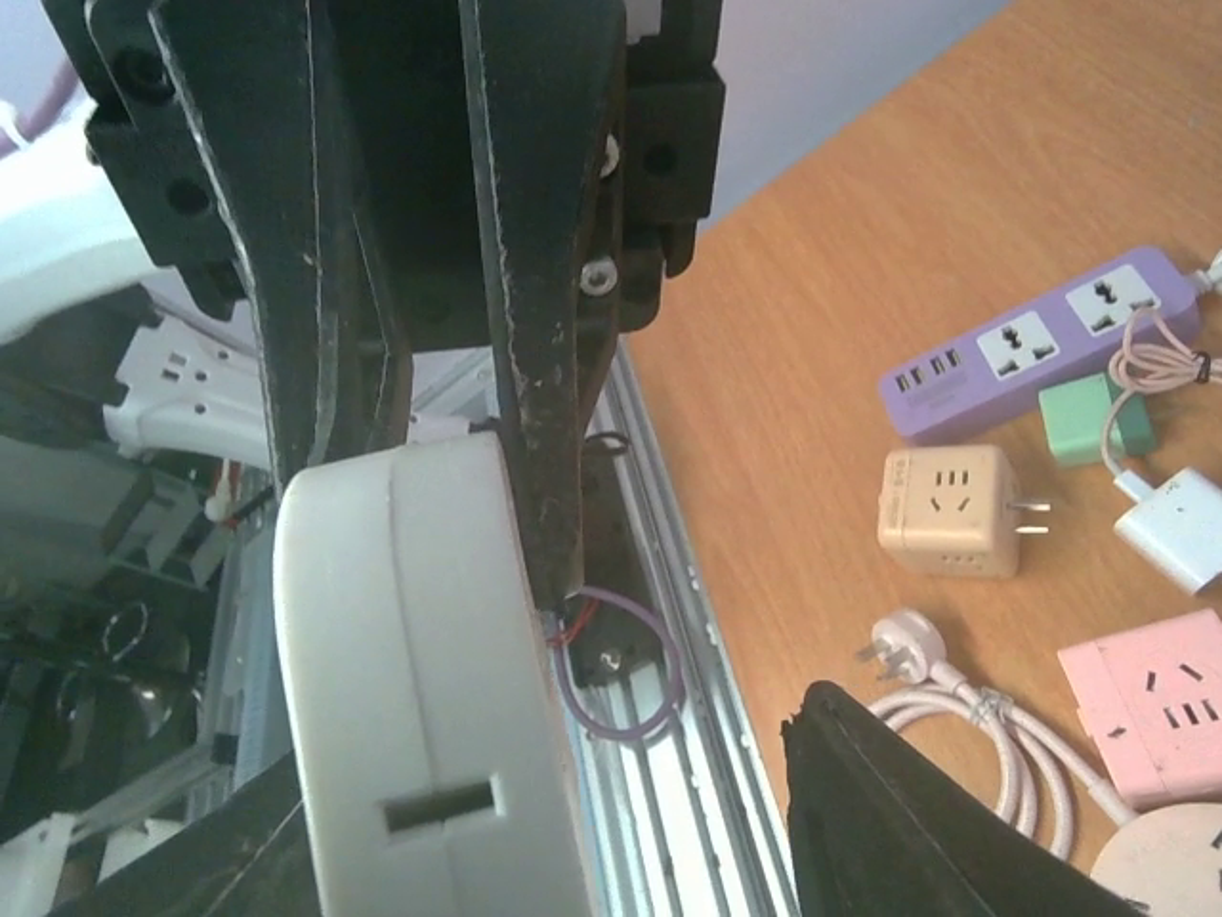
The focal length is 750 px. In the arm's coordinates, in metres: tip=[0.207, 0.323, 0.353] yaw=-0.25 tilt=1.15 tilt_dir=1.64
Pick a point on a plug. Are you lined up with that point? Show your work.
Plug: at (951, 505)
Where the gripper would land, going straight down: (1057, 888)
Gap right in the picture ≈ 0.009 m (measured in the arm's xy plane; from this camera angle, the point appears left of the landing spot)
Gap up in the picture ≈ 0.162 m
Picture right, in the arm's axes = (cos(yaw), sin(yaw)) = (cos(-0.25), sin(-0.25)) = (0.969, -0.247)
Picture up, in the arm's axes = (-sin(yaw), cos(yaw)) = (0.247, 0.969)
Move = gap right · picture right + gap up · picture up = 0.009 · (0.969, -0.247) + 0.162 · (0.247, 0.969) = (0.049, 0.155) m
Target = tip + move = (0.207, 0.323) + (0.049, 0.155) = (0.256, 0.478) m
Distance to move = √(0.049² + 0.155²) = 0.163 m
Lined up (within 0.02 m)? 0.163 ≥ 0.02, so no
